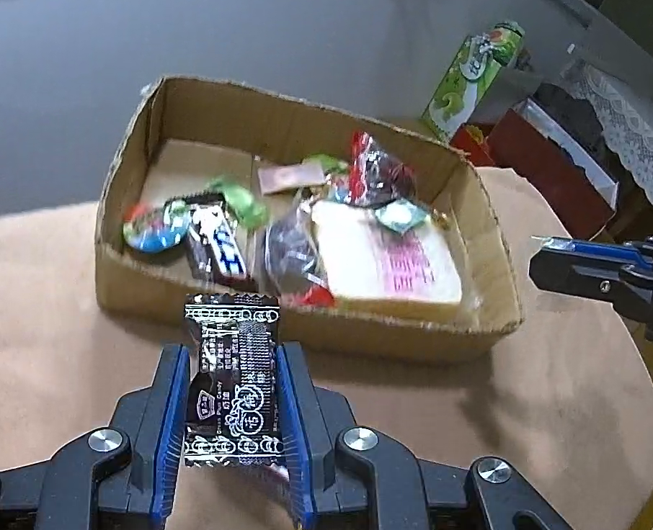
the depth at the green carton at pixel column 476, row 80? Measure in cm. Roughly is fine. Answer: The depth of the green carton at pixel column 476, row 80 is 86 cm.
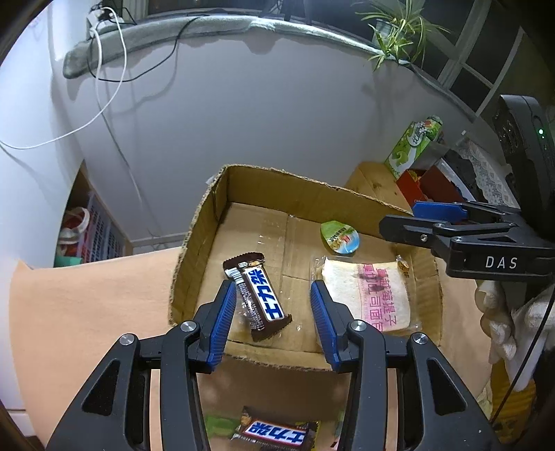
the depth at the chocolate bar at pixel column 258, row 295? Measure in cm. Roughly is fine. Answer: The depth of the chocolate bar at pixel column 258, row 295 is 18 cm.
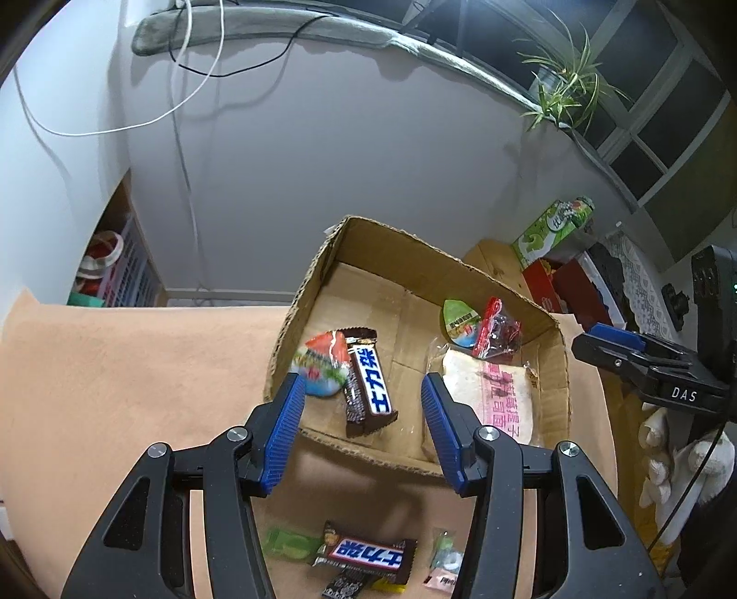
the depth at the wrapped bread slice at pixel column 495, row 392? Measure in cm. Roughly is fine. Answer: The depth of the wrapped bread slice at pixel column 495, row 392 is 21 cm.
